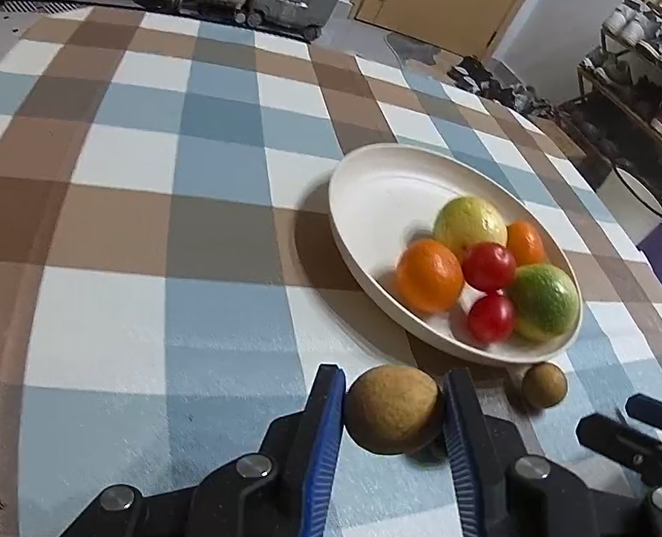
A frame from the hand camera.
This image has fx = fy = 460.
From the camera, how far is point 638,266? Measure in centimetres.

44

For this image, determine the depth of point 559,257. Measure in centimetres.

33

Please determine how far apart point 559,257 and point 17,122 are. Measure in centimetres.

42

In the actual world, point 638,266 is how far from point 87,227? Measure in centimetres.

54

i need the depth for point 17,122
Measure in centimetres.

25

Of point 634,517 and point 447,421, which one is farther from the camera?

point 447,421

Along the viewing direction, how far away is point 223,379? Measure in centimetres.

20

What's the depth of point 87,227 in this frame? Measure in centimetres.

22

